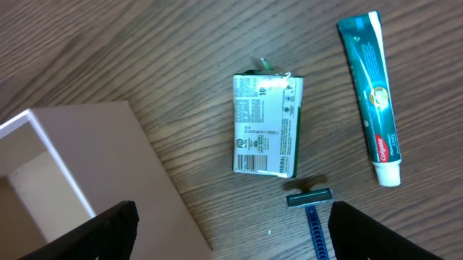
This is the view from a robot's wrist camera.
- Express the teal toothpaste tube's location in a fingertip-centered frame whose axes match the camera (x right, y up, z backward). Units: inches.
= 4.3, 4.5, -3.8
- Compute the offset of the small packet from the fingertips (where they meet when closed) in the camera frame, x right, y up, z backward, in inches.
= 1.2, 2.6, -3.8
